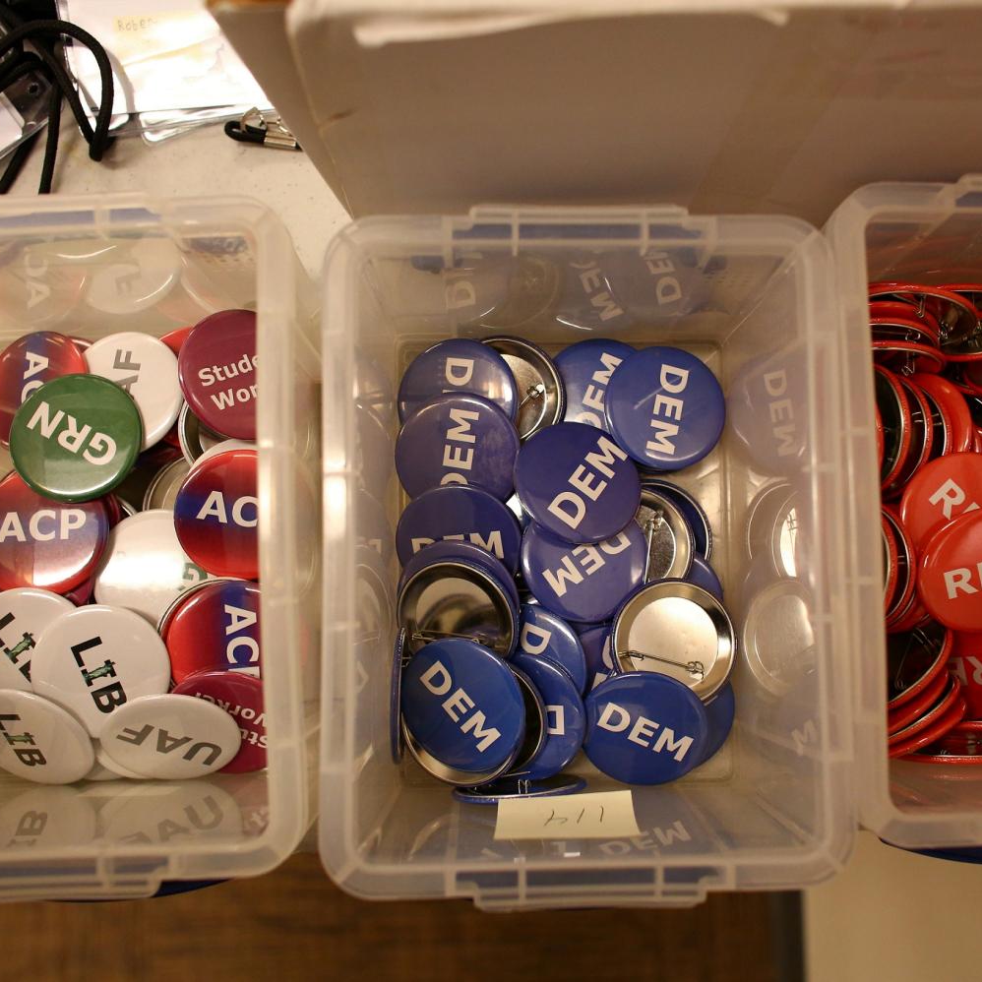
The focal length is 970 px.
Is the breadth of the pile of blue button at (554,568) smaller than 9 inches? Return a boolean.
true

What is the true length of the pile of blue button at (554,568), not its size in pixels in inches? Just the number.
7.4

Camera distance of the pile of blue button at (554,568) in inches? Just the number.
16.5

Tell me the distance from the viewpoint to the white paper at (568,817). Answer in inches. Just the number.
14.4

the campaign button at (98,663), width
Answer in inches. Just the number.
2.2

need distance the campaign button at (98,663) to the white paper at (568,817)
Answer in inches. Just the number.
8.0

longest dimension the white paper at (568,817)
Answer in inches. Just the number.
2.0

